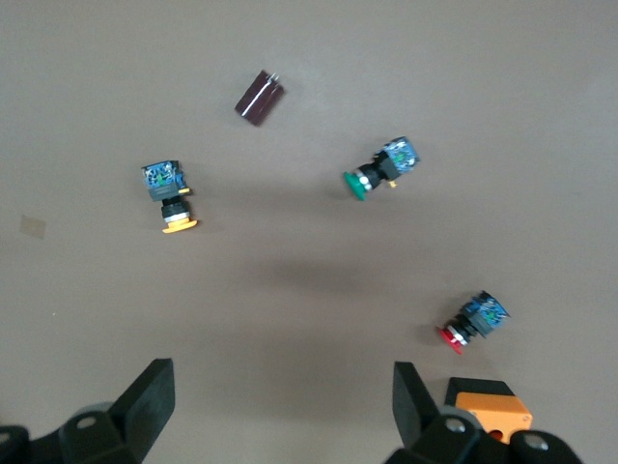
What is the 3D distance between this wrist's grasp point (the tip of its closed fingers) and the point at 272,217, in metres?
0.294

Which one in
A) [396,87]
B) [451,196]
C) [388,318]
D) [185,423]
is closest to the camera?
[396,87]

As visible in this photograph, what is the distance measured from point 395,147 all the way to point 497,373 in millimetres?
331

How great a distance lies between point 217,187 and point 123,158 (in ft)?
0.374

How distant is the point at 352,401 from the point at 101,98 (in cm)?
48.6

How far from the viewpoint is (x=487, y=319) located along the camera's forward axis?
0.440 meters

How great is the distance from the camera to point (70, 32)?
0.399 metres

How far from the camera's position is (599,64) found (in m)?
0.398

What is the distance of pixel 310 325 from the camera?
1.567ft

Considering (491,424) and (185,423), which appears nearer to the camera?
(491,424)

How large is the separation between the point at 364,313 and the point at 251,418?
0.715ft

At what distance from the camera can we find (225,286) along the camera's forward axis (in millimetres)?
467

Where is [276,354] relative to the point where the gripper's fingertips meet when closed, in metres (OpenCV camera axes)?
(-0.035, 0.098, 0.325)

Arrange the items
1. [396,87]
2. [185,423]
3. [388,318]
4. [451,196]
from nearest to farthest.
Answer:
[396,87] < [451,196] < [388,318] < [185,423]

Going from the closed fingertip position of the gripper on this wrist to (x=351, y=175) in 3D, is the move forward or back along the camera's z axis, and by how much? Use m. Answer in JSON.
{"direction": "forward", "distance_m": 0.251}

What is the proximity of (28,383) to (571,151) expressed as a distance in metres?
0.747

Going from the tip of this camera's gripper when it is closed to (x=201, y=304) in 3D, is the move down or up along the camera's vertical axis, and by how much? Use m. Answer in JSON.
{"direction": "down", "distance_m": 0.031}

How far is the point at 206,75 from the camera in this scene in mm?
408

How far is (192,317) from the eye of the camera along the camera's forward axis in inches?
18.81

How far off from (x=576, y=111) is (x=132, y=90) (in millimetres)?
494

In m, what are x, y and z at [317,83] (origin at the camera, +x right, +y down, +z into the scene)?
(0.006, -0.164, 0.407)

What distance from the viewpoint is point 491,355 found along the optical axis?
48.4cm

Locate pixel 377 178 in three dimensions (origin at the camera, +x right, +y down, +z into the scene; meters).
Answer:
(0.071, -0.060, 0.406)

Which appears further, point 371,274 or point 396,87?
point 371,274

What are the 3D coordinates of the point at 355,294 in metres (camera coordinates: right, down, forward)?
(0.055, 0.076, 0.466)

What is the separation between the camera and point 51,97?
415mm

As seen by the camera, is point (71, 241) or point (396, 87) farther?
point (71, 241)
